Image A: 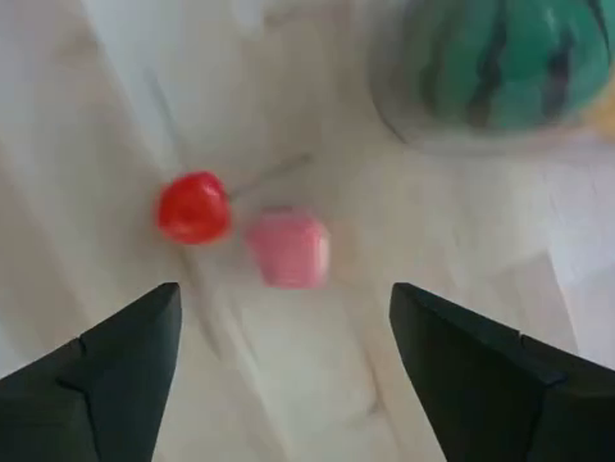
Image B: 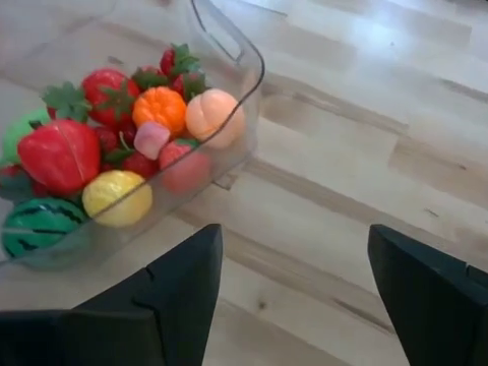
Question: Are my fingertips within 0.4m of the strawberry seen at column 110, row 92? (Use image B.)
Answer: Yes.

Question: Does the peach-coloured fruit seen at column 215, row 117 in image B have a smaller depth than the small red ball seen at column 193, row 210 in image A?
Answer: No.

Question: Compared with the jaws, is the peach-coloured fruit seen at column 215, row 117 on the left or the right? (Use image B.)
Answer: Left.

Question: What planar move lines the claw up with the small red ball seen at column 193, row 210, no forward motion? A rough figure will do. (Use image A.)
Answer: Left 0.03m, up 0.01m.

